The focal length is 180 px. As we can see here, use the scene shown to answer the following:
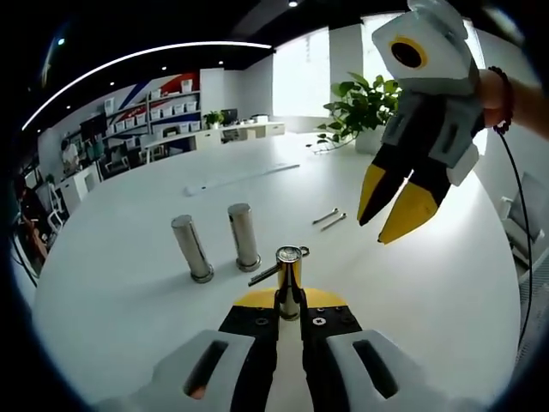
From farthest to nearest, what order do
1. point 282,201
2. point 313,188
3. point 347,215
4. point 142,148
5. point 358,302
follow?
point 142,148, point 313,188, point 282,201, point 347,215, point 358,302

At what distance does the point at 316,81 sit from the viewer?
8.979 feet

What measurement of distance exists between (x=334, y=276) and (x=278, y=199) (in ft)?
0.571

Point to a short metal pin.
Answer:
(289, 273)

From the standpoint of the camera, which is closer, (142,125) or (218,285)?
(218,285)

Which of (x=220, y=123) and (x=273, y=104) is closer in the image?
(x=220, y=123)

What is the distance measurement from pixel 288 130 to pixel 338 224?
3950mm

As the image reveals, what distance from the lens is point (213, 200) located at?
306mm

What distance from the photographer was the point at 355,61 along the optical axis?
1854 millimetres

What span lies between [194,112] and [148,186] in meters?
5.037

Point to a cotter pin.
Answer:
(268,273)

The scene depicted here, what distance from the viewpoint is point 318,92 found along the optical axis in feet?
9.184

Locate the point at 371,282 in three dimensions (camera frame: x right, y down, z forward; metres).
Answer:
(0.083, 0.071, 0.150)

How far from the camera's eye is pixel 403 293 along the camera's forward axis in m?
0.133

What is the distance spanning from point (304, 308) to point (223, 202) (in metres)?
0.251

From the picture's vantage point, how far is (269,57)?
3404 millimetres

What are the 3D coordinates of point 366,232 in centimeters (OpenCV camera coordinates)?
(10.7, 3.1, 22.2)

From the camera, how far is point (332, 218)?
0.831 feet

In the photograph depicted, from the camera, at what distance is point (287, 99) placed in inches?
137.30
